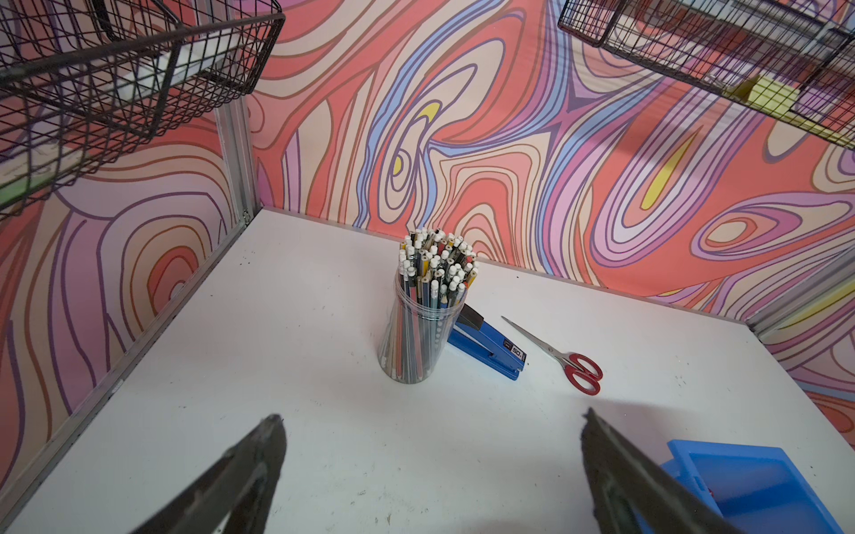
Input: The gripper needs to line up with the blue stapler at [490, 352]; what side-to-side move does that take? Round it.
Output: right: 4 inches
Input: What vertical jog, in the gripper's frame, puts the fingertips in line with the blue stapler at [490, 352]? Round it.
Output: down: 9 inches
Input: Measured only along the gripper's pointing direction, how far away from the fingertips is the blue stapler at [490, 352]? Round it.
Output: ~11 inches
